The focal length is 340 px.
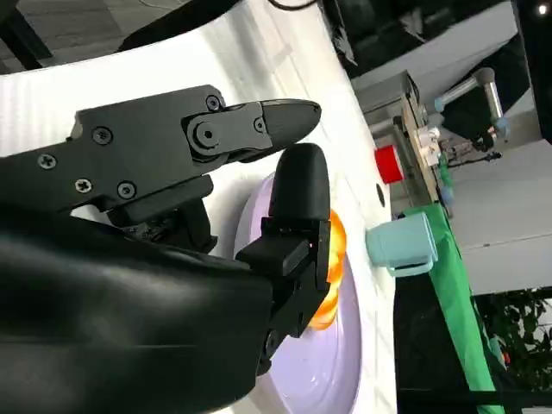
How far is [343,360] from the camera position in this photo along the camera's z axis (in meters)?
0.321

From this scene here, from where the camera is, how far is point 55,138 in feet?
0.479
